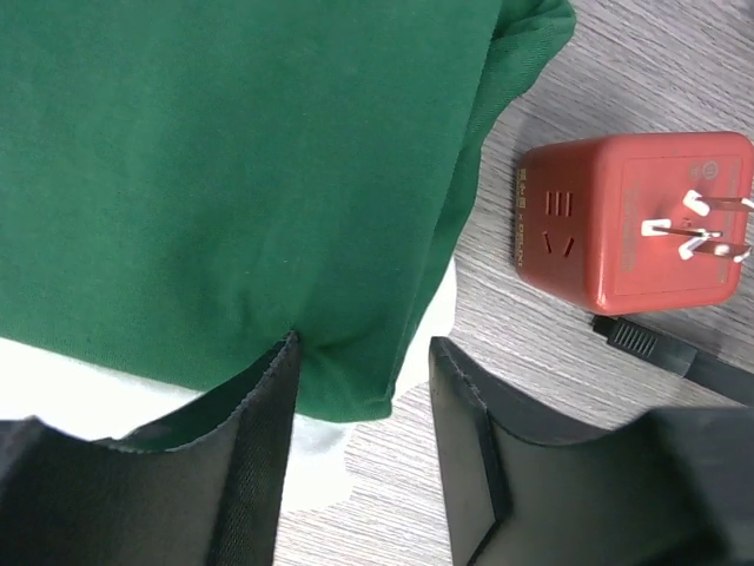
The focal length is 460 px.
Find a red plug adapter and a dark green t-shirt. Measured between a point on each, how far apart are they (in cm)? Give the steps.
Red plug adapter: pixel (632, 224), depth ≈ 14.1 cm
Dark green t-shirt: pixel (224, 164), depth ≈ 13.1 cm
Difference in the image plane ≈ 12.3 cm
Depth difference = 14.1 - 13.1 = 1.0 cm
Straight-line distance = √(difference in the image plane² + depth difference²) = √(12.3² + 1.0²) = 12.3 cm
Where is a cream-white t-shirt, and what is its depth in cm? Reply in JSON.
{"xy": [59, 377], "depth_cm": 15.0}
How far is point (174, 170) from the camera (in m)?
0.129
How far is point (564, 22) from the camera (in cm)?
15.3
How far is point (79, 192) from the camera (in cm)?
12.8
